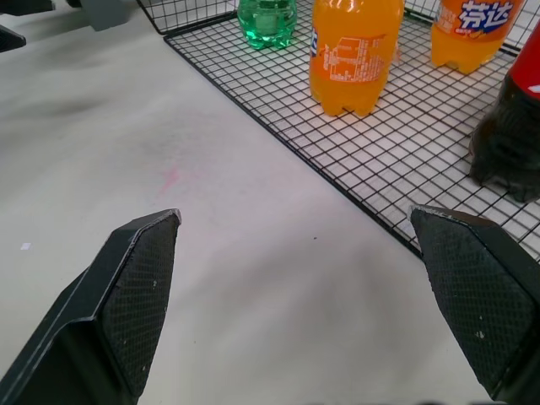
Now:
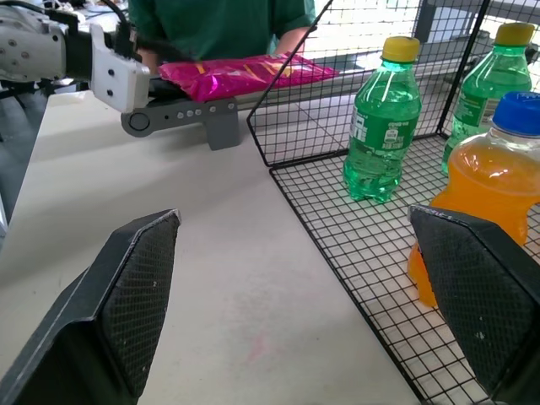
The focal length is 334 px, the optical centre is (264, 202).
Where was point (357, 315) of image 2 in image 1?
[267, 133]
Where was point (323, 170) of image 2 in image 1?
[222, 30]
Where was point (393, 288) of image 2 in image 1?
[299, 108]
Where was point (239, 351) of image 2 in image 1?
[155, 181]
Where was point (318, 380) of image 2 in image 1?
[236, 185]
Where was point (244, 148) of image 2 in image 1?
[132, 23]
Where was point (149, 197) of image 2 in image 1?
[31, 80]
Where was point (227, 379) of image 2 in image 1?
[146, 203]
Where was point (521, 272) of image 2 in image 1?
on the gripper
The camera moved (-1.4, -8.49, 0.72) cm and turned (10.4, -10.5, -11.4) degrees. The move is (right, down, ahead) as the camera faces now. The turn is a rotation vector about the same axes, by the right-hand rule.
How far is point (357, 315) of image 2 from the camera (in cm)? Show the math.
In image 1: (267, 133)
Lens distortion: small
With the camera's turn undone = (267, 133) rotated by (-10.4, 10.5, 11.4) degrees = (336, 202)
Shift in y = 202 − 315 = -113 px
Pixels from centre = 202 − 202 = 0 px
Depth = (focal length × move down − pixels from centre × move ahead) ÷ shift = (334 × (-8.49) − 0 × 0.72) ÷ (-113) = (-2835.66 − 0) ÷ (-113) = -2835.66 ÷ (-113) = 25.1 cm
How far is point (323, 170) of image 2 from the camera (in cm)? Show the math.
In image 1: (222, 30)
Lens distortion: small
With the camera's turn undone = (222, 30) rotated by (-10.4, 10.5, 11.4) degrees = (311, 102)
Shift in y = 102 − 170 = -68 px
Pixels from centre = 102 − 202 = -100 px
Depth = (focal length × move down − pixels from centre × move ahead) ÷ shift = (334 × (-8.49) − (-100) × 0.72) ÷ (-68) = (-2835.66 − (-72)) ÷ (-68) = -2763.66 ÷ (-68) = 40.6 cm
